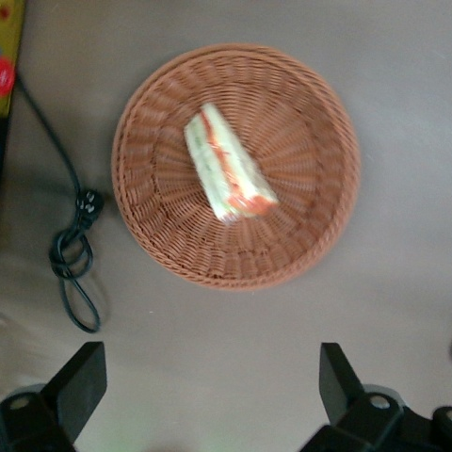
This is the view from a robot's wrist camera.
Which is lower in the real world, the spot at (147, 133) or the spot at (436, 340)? The spot at (436, 340)
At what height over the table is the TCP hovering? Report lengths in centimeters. 34.6 cm
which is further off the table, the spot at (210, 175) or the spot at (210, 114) The spot at (210, 175)
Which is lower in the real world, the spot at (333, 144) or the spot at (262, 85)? The spot at (262, 85)
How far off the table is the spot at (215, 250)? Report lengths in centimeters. 1.6 cm
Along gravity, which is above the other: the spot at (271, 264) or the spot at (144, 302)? The spot at (271, 264)
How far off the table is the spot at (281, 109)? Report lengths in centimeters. 1.7 cm
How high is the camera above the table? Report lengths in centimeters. 48.6 cm
